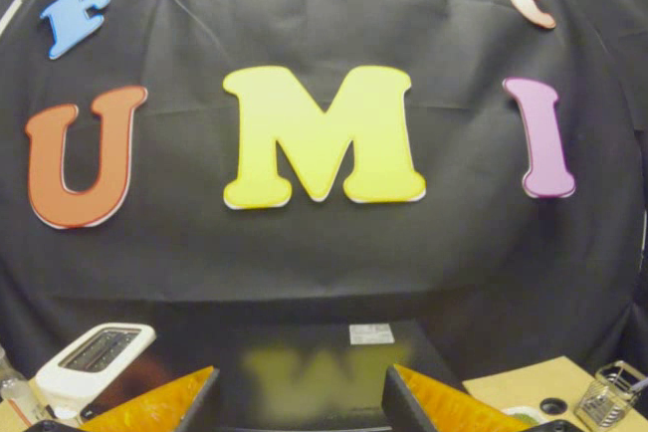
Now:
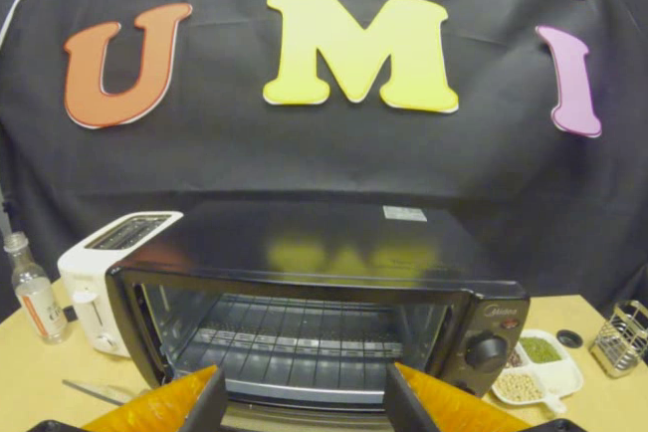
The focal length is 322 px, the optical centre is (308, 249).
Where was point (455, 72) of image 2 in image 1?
[421, 151]
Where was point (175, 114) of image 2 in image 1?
[139, 218]
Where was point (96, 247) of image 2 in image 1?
[70, 365]
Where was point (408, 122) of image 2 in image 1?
[375, 215]
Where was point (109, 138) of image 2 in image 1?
[77, 240]
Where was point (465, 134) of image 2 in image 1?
[434, 221]
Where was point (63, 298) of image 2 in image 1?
[44, 400]
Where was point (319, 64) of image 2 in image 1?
[278, 158]
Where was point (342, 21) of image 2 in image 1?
[301, 104]
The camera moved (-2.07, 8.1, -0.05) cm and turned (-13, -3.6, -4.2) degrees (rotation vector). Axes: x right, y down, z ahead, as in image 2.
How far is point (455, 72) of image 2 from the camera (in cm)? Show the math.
Same point in image 1: (421, 151)
Lens distortion: too large to triangulate
Estimated depth ≈ 45.1 cm
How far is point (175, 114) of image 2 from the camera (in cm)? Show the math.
Same point in image 1: (139, 218)
Lens distortion: too large to triangulate
Estimated depth ≈ 49.5 cm
